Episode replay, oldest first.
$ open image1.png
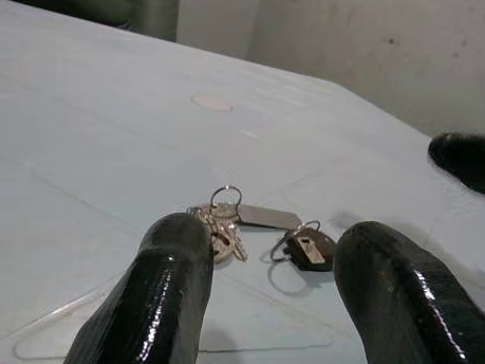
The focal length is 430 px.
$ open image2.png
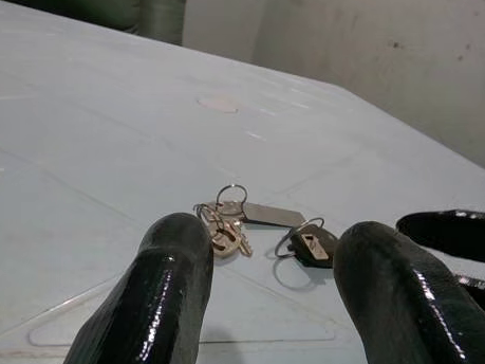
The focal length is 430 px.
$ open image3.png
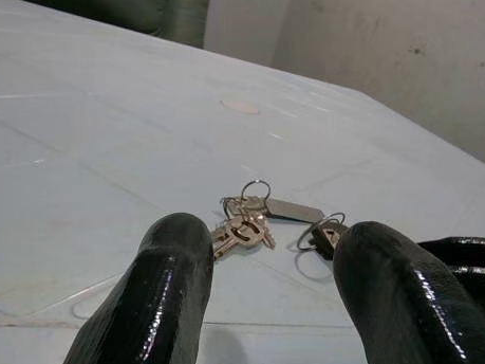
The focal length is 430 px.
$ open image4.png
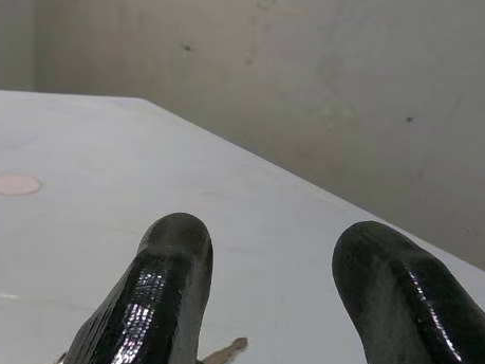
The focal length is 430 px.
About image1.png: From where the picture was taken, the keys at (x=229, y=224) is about 25.0 centimetres away.
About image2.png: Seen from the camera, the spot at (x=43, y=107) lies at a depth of 35.1 centimetres.
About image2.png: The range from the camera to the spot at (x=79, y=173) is 26.7 centimetres.
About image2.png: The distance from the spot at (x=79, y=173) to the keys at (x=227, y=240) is 10.4 centimetres.
